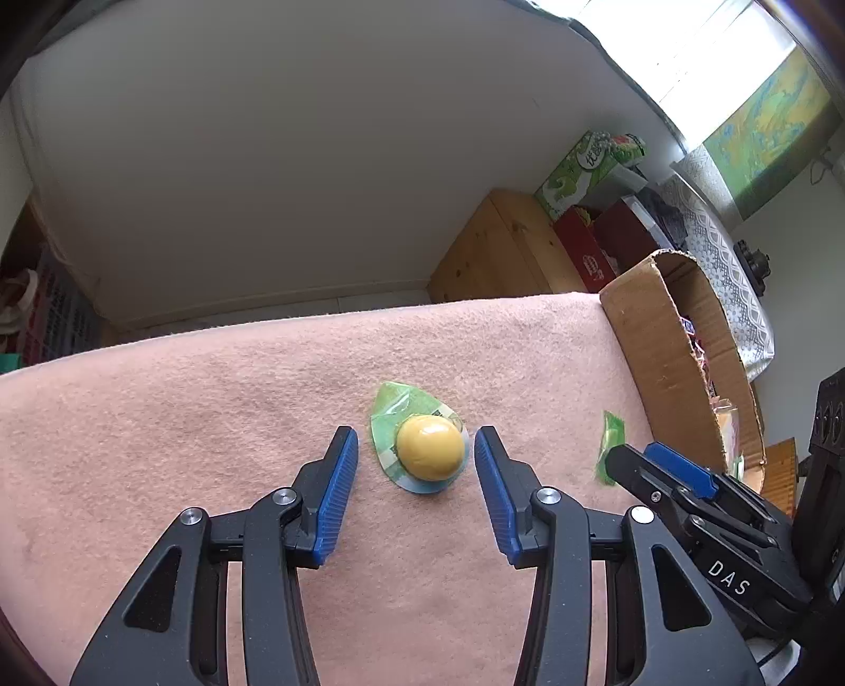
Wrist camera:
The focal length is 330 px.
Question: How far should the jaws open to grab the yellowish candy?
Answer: Looks like 2.8 cm.

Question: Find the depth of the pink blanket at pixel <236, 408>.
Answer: 11.7 cm from the camera.

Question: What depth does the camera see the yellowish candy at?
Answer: I'd estimate 12.4 cm.

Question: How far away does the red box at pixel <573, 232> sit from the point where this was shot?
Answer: About 66.9 cm.

